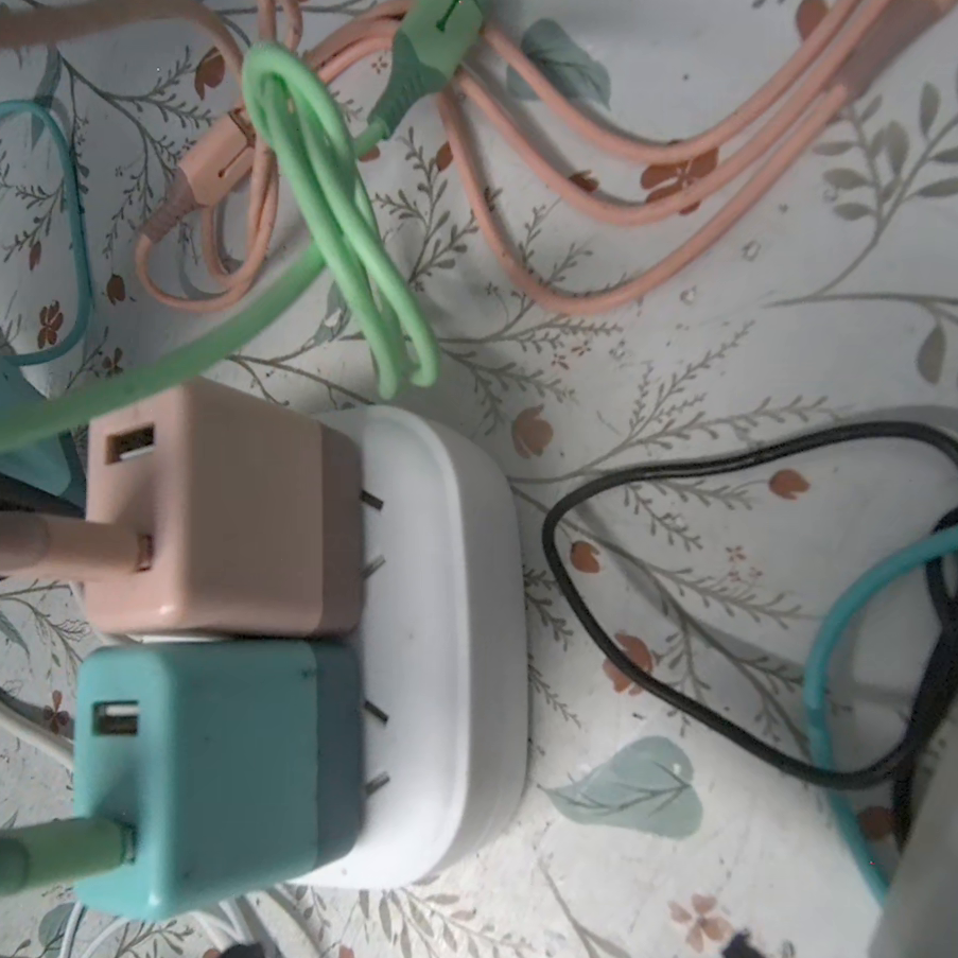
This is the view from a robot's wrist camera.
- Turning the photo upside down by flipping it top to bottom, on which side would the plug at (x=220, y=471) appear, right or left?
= left
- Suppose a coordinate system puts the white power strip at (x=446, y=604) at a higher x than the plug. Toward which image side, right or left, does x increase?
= right
